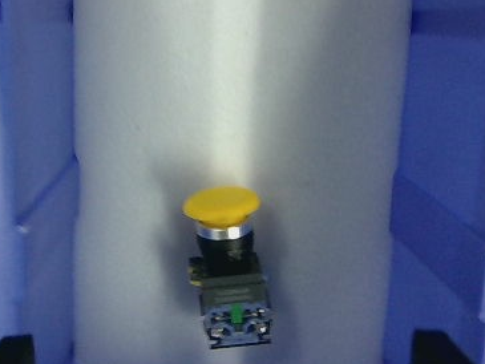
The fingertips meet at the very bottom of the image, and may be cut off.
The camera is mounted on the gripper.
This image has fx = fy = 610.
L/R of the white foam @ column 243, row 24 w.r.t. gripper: Right.
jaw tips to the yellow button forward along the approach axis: 173 mm.
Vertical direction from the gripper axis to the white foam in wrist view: Up.
